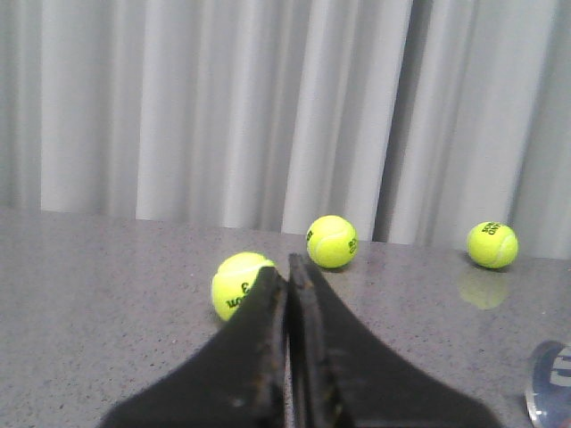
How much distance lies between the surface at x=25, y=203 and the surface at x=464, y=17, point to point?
73.1 centimetres
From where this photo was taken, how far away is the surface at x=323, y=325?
8.4 centimetres
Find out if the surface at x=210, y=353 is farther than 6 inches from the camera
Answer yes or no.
no
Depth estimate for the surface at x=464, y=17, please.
64.5 centimetres
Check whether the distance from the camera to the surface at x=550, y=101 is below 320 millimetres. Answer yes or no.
no
